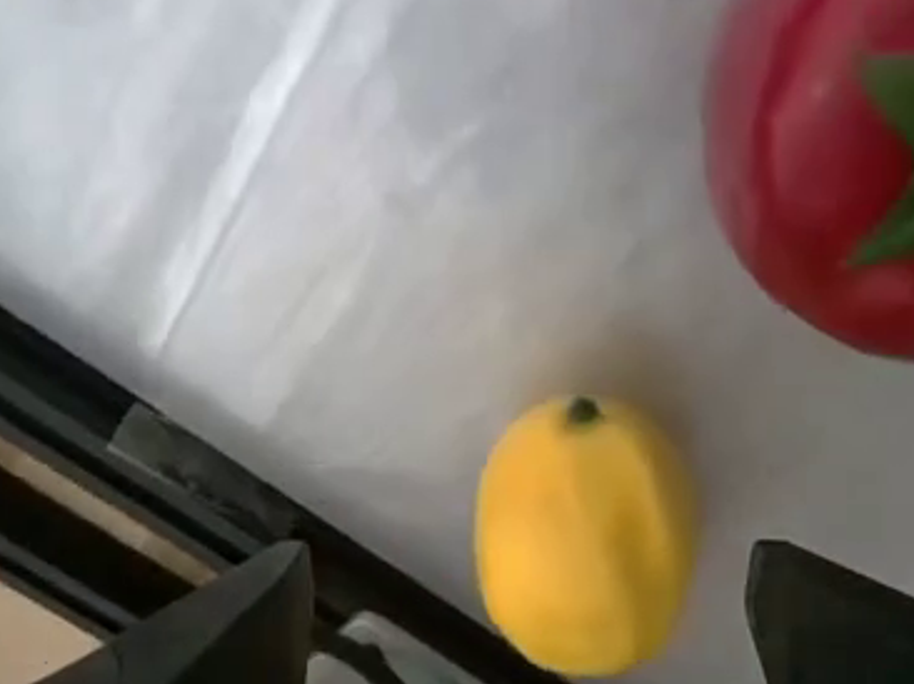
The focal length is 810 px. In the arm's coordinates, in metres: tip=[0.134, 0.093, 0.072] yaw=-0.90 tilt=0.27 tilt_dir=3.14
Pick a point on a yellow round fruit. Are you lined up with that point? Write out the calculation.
Yellow round fruit: at (588, 500)
Spot straight below the gripper: (567, 324)
Offset right in the image ≈ 0.007 m
Offset up in the image ≈ -0.021 m
Image right, in the arm's axes = (cos(yaw), sin(yaw)) = (cos(-0.90), sin(-0.90)) = (0.622, -0.783)
Image up, in the arm's axes = (-sin(yaw), cos(yaw)) = (0.783, 0.622)
Move = offset right · image right + offset up · image up = 0.007 · (0.622, -0.783) + (-0.021) · (0.783, 0.622) = (-0.012, -0.019) m
Target = tip + move = (0.134, 0.093) + (-0.012, -0.019) = (0.122, 0.074) m
Distance to move = √((-0.012)² + (-0.019)²) = 0.022 m
Lined up (within 0.02 m)? 0.022 ≥ 0.02, so no
